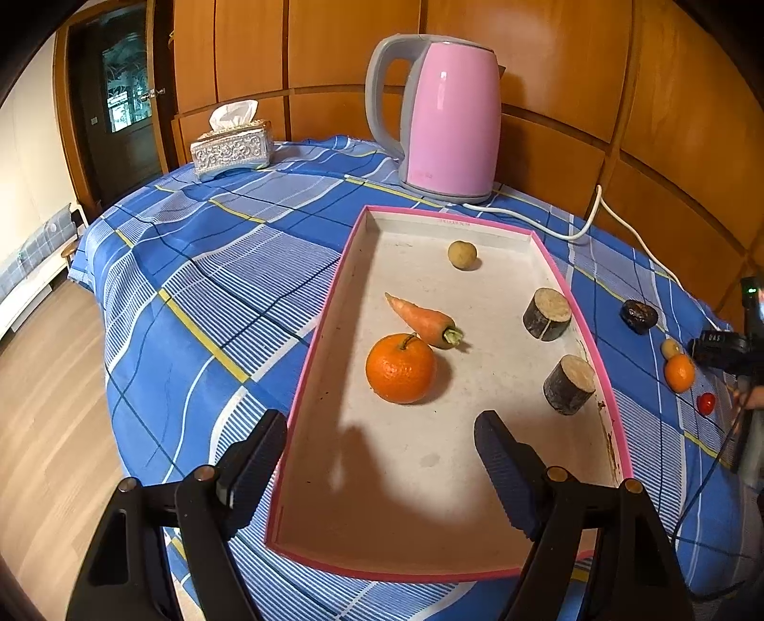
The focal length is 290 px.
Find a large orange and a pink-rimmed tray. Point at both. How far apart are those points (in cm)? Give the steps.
Large orange: pixel (399, 363), depth ≈ 14.6 cm
Pink-rimmed tray: pixel (383, 490), depth ≈ 13.2 cm
Gap in the image plane ≈ 6.4 cm
Depth gap = 14.6 - 13.2 = 1.4 cm
Distance = √(gap in the image plane² + depth gap²) = √(6.4² + 1.4²) = 6.6 cm
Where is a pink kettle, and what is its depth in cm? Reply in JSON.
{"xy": [447, 152], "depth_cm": 31.4}
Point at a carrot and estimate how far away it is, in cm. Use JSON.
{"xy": [436, 328], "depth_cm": 18.2}
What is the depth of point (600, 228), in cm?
38.1
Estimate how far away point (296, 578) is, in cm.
12.9
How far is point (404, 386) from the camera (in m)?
0.146
